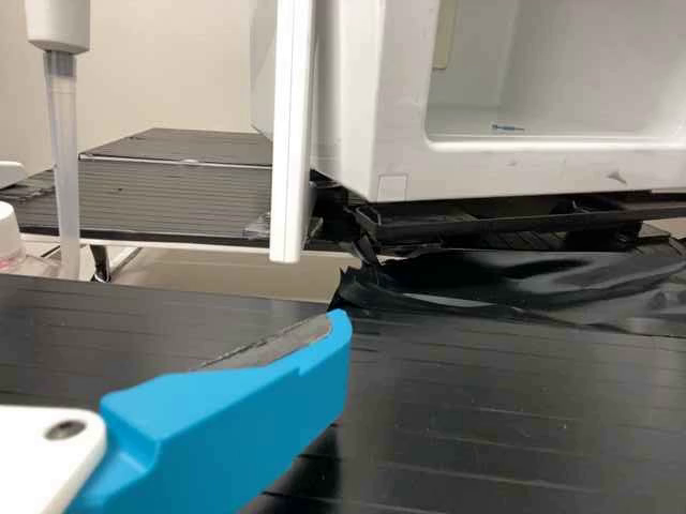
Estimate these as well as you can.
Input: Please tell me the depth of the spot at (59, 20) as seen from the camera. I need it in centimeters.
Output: approximately 26.4 cm
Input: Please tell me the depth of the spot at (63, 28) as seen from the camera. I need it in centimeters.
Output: approximately 26.6 cm
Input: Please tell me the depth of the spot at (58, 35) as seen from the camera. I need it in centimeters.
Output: approximately 26.6 cm
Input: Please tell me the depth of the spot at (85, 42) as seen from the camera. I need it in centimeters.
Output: approximately 27.9 cm
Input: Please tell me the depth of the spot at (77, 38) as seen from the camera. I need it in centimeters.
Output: approximately 27.3 cm
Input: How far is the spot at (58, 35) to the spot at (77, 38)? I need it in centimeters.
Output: approximately 1.0 cm
